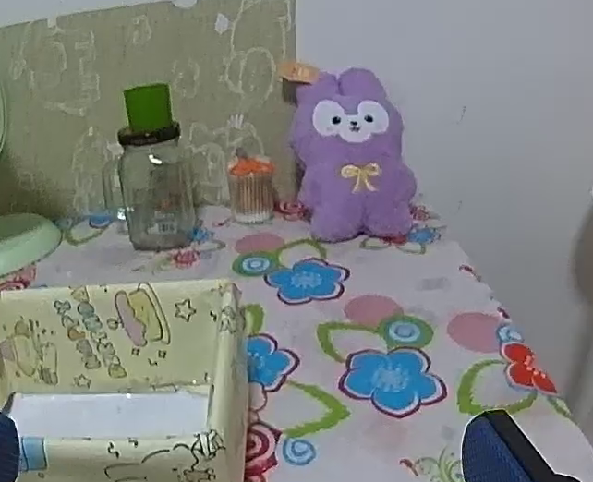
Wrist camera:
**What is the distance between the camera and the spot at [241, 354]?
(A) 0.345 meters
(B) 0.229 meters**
(A)

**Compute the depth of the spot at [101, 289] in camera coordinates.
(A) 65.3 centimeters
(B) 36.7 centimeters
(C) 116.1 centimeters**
(B)

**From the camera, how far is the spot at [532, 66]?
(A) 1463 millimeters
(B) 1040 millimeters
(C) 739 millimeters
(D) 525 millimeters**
(C)

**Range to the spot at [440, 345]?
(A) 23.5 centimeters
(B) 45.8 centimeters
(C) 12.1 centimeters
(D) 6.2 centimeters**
(B)

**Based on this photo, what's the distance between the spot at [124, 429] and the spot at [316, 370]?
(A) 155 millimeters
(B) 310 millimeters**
(A)

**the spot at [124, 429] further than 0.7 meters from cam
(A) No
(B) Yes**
(A)

